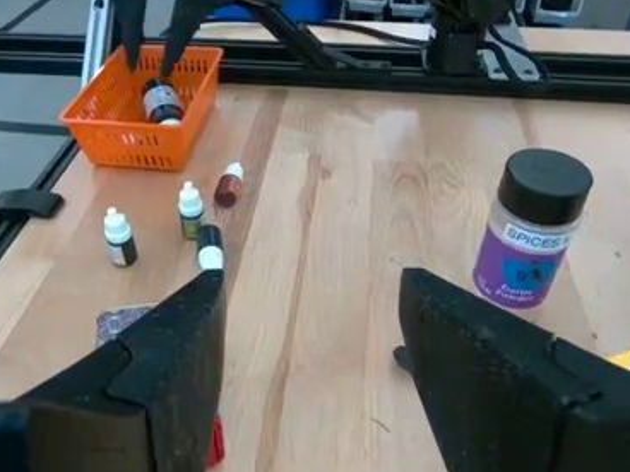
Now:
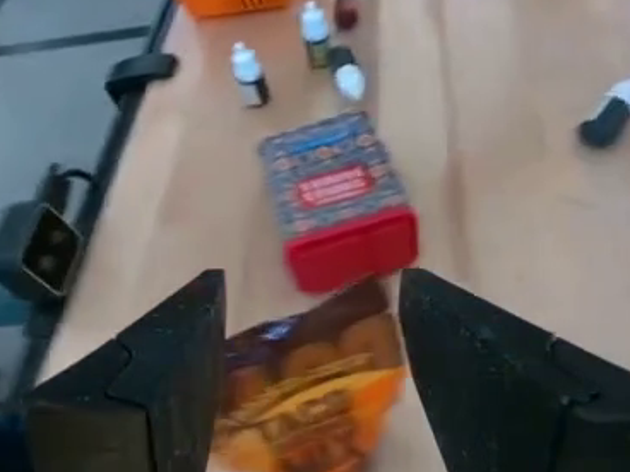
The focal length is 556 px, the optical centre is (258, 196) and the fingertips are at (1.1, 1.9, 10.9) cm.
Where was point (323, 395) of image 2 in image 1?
out of view
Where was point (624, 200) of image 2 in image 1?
[417, 429]
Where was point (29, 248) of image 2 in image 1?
out of view
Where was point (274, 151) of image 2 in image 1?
[109, 327]
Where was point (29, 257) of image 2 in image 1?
out of view
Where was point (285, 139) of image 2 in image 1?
[121, 317]
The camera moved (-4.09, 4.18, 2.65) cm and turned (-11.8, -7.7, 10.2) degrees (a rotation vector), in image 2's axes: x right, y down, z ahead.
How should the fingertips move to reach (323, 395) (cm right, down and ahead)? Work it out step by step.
Match in image 1: out of view, so can't triangulate
Depth by eye ~ 16.5 cm
Right of the camera = (x - centre x) * depth / focal length = (323 - 258) * 16.5 / 556 = 1.9 cm
Down from the camera = (y - centre y) * depth / focal length = (395 - 196) * 16.5 / 556 = 5.9 cm
From the fingertips = (right, down, depth) - fingertips = (1.9, 5.9, 16.5) - (1.1, 1.9, 10.9) = (0.8, 4.0, 5.6) cm
Would the fingertips close on that exact spot? no
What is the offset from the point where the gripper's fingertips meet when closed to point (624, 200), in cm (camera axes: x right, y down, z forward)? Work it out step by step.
Match in image 1: (417, 429)
Lens distortion: small
Corrected for the turn = (417, 429) rotated by (11.8, 7.7, -10.2) degrees = (519, 275)
Parallax in x = 519 - 624 = -105 px
Pixels from centre = 519 - 258 = 261 px
Depth = (focal length * move right - pixels from centre * move ahead) / parallax = (556 * (-4.09) - 261 * 2.65) / (-105) = (-2274.04 - 691.65) / (-105) = -2965.69 / (-105) = 28.2 cm
Right of the camera ~ 18.8 cm
Down from the camera ~ 0.2 cm
From the fingertips = (right, down, depth) - fingertips = (18.8, 0.2, 28.2) - (1.1, 1.9, 10.9) = (17.7, -1.7, 17.3) cm
Would the fingertips close on that exact spot? no
